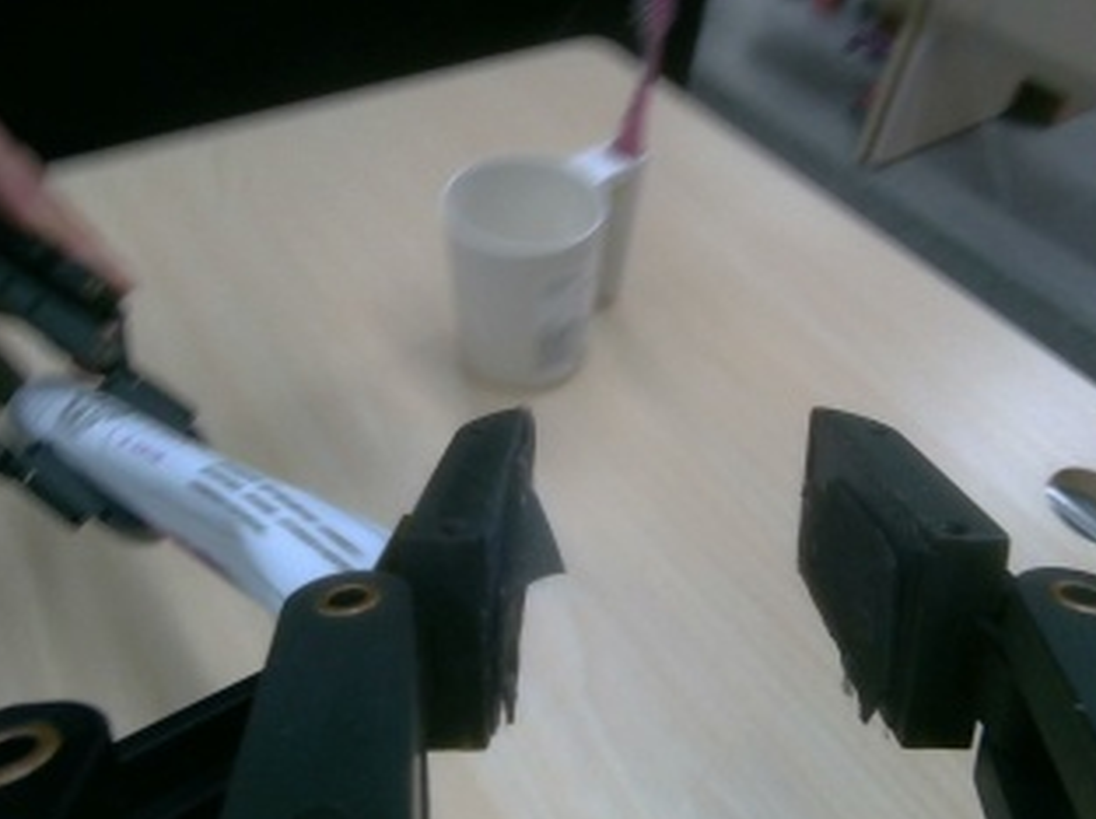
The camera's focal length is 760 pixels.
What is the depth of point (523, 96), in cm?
51.0
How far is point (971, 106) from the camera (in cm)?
169.4
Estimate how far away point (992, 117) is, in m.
1.77
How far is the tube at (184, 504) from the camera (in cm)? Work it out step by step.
Actual size ≈ 2.6 cm
Endpoints: (168, 537), (212, 450)
Size in pixels = √((212 − 168)² + (537 − 450)²) = 97 px
Depth = focal length × actual size / size in pixels = 760 × 2.6 / 97 = 20.4 cm
